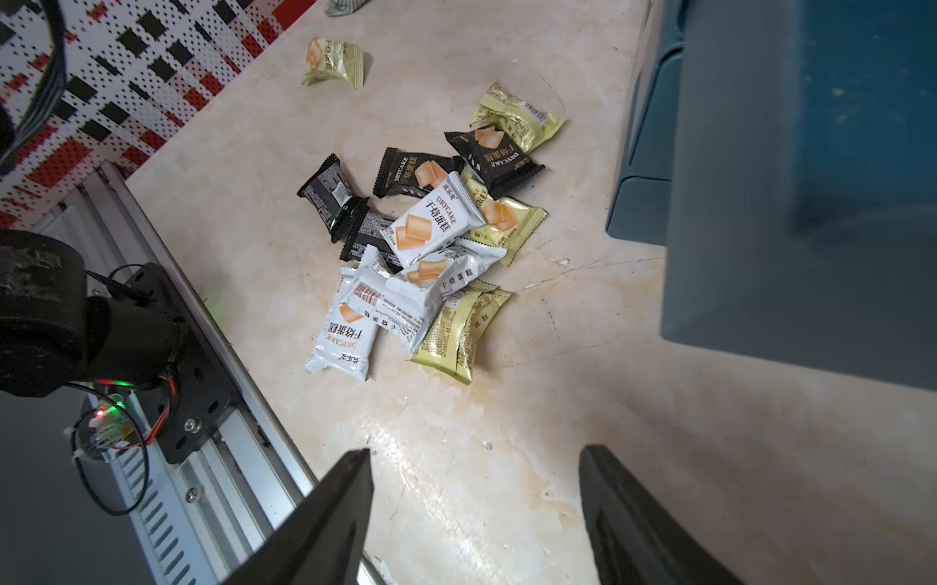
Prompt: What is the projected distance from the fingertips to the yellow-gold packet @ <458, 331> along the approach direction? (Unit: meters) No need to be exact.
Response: Around 0.13 meters forward.

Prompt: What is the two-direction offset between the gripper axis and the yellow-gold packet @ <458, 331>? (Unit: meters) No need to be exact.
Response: Go 0.01 meters left and 0.04 meters down.

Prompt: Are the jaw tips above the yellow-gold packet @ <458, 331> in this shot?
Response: No.

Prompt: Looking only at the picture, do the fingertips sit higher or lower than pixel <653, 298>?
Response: In the picture, the fingertips appear lower than pixel <653, 298>.

